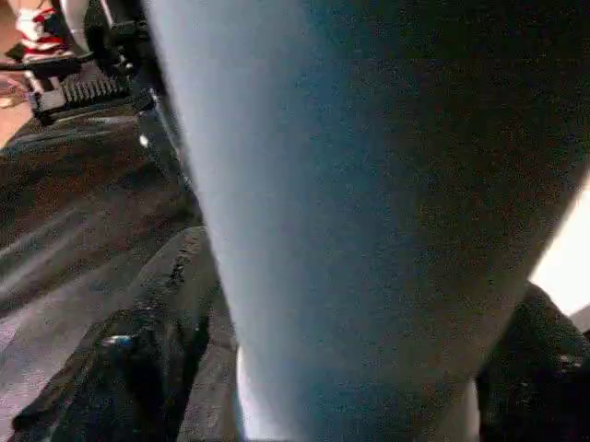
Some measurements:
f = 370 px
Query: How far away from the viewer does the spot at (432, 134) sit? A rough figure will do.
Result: 4 centimetres
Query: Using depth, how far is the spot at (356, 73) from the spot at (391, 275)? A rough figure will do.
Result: 3 centimetres
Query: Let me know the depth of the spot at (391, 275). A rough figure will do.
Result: 5 centimetres
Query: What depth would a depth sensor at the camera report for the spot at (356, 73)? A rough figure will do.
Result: 4 centimetres
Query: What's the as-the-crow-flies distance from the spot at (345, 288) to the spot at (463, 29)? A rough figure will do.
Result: 3 centimetres
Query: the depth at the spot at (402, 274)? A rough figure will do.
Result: 5 centimetres
